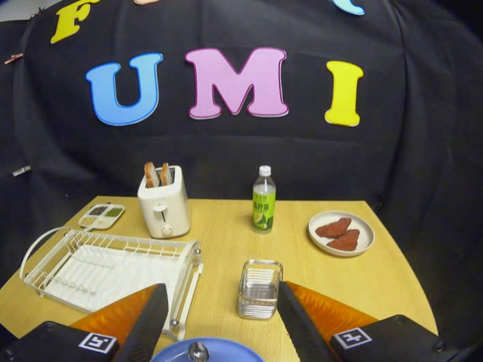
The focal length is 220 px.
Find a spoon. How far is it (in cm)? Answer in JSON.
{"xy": [198, 352], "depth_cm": 26.2}
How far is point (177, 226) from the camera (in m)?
0.594
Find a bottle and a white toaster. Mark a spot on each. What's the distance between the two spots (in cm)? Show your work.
Bottle: pixel (264, 187), depth ~ 55.4 cm
White toaster: pixel (161, 201), depth ~ 55.0 cm
Difference in the image plane ~ 26.2 cm
Depth difference = 55.4 - 55.0 = 0.4 cm
Total distance = sqrt(difference in the image plane**2 + depth difference**2) = sqrt(26.2**2 + 0.4**2) = 26.2 cm
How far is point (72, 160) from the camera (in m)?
0.853
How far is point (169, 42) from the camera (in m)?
0.581
